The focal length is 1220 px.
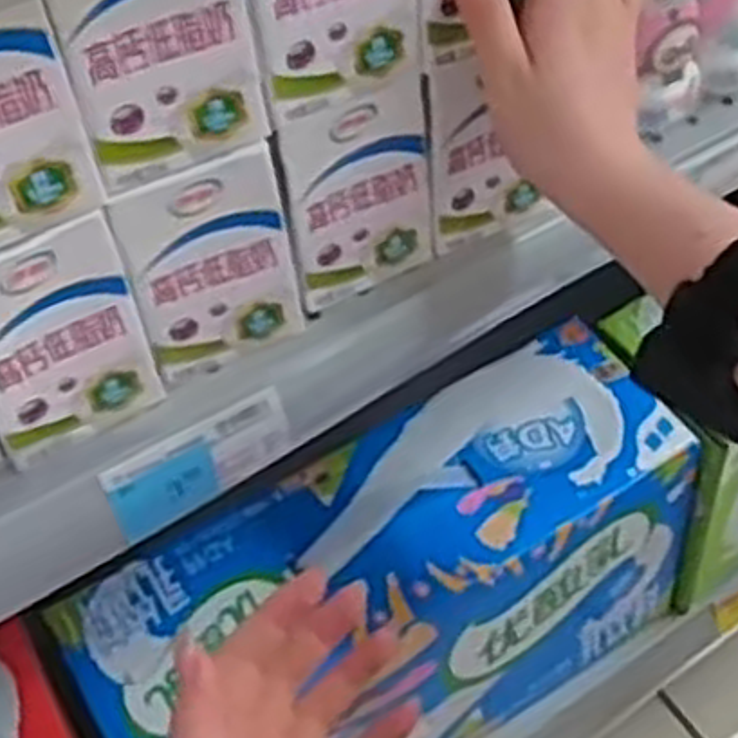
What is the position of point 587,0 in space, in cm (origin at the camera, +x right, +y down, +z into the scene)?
(8.3, -14.0, 44.9)

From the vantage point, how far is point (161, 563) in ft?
2.14

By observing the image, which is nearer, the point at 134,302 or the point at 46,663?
the point at 134,302

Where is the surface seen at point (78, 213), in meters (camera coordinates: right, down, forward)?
(-0.101, -0.055, 0.433)

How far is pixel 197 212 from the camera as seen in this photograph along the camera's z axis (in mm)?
461

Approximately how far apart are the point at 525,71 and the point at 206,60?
11.8 centimetres

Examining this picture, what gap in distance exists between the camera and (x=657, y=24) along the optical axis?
21.82 inches

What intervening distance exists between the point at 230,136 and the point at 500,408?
309 mm

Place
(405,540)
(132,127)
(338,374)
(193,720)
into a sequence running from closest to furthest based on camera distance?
(193,720), (132,127), (338,374), (405,540)

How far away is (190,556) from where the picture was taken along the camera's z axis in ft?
2.15

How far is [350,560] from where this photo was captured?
635 millimetres

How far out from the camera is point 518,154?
0.47 meters

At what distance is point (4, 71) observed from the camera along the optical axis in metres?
0.38

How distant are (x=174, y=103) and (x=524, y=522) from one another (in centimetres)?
32.1

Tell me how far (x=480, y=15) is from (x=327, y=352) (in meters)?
0.18

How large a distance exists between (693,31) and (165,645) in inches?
15.55

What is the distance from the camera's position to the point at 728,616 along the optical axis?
0.86 metres

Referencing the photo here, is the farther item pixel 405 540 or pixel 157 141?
pixel 405 540

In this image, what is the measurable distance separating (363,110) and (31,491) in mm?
205

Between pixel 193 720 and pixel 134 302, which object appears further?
pixel 134 302

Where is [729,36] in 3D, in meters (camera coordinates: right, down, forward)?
(0.180, -0.166, 0.586)

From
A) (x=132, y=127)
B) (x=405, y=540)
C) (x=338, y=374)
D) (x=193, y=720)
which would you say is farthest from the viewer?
(x=405, y=540)

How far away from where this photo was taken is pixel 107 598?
64.1 centimetres
